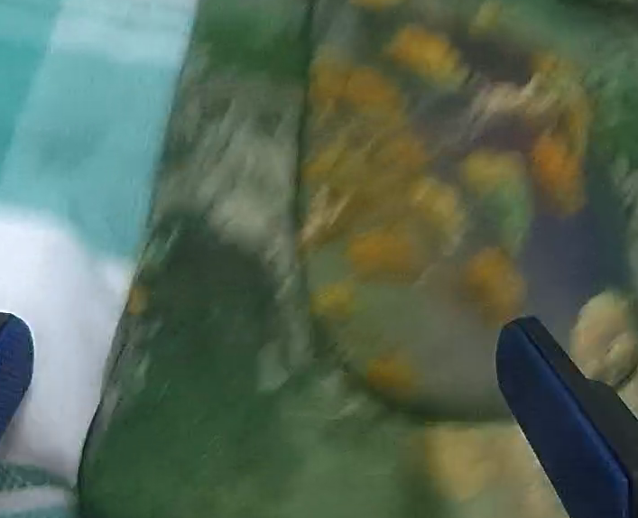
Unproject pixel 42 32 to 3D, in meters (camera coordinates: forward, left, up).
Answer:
(0.144, 0.085, 0.068)

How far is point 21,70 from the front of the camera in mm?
138

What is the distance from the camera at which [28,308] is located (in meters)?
0.122

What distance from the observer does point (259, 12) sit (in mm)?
167

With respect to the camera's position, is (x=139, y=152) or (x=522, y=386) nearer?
(x=522, y=386)

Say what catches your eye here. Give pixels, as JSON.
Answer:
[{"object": "large green jacket", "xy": [447, 152]}]

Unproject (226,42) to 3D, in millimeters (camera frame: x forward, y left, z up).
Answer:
(161, 28, 67)

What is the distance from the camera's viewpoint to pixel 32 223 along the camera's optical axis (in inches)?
5.07

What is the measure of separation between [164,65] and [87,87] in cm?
2.6

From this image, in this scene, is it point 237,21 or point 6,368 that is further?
point 237,21

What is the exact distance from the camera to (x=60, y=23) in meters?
0.147

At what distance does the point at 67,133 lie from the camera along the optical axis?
14.0cm

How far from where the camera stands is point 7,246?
0.408 ft

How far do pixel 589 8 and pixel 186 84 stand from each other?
206 millimetres

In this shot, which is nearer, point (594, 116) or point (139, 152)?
point (139, 152)

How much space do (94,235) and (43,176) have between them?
0.022 meters

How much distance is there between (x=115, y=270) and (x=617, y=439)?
0.382 feet

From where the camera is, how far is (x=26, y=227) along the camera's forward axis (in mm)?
128
